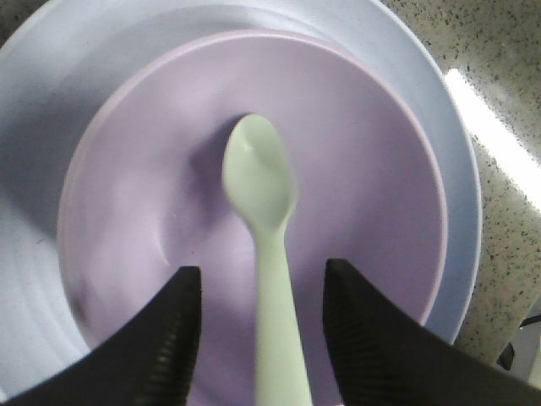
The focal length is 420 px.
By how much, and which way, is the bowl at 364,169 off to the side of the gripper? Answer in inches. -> The left/right gap between the gripper fingers and the bowl at 364,169 measures 1.7in to the right.
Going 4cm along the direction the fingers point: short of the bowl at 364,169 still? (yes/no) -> yes
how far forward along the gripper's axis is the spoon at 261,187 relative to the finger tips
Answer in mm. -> The fingertips would draw even with the spoon at 261,187 after a forward move of 46mm.
